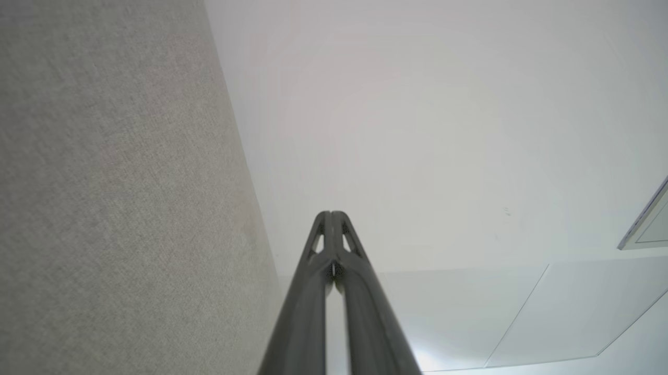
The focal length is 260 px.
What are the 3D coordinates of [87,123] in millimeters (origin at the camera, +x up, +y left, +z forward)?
(31, 145, 148)

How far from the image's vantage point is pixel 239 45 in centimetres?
48.9

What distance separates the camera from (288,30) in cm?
47.9

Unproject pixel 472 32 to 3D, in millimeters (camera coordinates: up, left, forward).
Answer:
(264, -259, 464)

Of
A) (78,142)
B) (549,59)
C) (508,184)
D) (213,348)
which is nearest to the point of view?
(78,142)

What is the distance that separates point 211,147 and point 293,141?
307mm

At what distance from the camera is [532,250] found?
0.71 meters

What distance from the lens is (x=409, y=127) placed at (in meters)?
0.56

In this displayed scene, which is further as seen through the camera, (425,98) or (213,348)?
(425,98)

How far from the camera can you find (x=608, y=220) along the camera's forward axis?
0.65 m

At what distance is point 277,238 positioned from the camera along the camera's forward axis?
0.76m

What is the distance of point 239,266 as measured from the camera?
341mm

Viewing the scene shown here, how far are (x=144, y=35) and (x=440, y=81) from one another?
1.598 ft

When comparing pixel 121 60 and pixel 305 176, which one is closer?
pixel 121 60

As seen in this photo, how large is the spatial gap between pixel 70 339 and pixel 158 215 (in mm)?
91

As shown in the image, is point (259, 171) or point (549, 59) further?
point (259, 171)

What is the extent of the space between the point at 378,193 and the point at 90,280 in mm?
567

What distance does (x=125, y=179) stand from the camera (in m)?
0.17

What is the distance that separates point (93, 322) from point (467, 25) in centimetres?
61.7

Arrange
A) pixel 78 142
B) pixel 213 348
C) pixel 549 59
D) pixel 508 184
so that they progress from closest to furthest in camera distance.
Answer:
pixel 78 142, pixel 213 348, pixel 549 59, pixel 508 184

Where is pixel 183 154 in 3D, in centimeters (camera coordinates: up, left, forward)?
(1.9, 13.7, 23.7)

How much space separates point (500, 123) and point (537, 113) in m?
0.07

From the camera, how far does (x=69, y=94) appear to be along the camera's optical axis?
137mm
